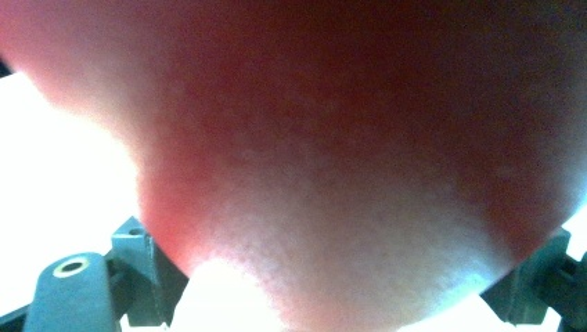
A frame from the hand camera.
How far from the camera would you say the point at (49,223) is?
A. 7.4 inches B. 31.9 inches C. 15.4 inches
A
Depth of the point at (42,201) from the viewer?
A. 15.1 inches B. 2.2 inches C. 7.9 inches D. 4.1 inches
C
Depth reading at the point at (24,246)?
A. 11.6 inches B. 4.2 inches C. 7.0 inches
C
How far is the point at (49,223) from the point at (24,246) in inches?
0.7 inches
